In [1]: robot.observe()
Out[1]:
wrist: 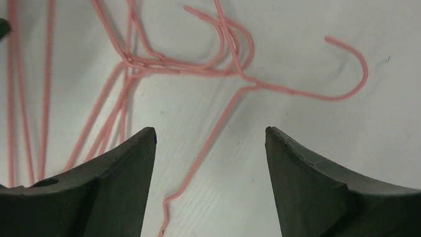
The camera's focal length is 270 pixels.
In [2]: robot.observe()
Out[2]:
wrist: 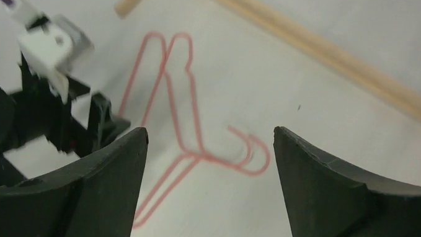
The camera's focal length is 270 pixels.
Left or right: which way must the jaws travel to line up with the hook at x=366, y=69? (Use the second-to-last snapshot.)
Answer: right
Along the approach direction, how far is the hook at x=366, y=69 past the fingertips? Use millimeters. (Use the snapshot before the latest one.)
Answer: roughly 117 mm
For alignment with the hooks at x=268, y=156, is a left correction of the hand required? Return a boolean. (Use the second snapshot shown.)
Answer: false
